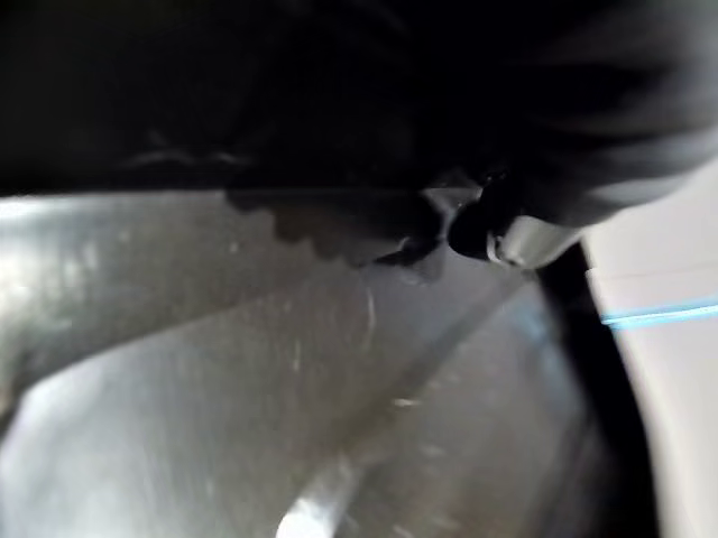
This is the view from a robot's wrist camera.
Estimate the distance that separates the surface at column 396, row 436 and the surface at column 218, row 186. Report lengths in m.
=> approximately 0.076 meters
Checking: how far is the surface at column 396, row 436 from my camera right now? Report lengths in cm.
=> approximately 8.9 centimeters
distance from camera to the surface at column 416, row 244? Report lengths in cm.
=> approximately 10.9 centimeters
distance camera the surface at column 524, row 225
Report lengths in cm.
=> approximately 8.9 centimeters
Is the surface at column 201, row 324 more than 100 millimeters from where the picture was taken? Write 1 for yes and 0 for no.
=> 0
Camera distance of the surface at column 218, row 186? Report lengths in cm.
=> approximately 7.5 centimeters
